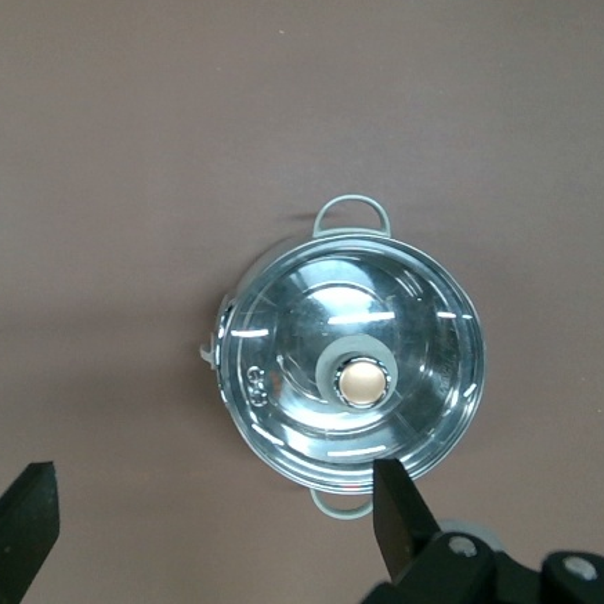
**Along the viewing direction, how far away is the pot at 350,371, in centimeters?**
44.7

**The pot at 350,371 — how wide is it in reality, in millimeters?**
255

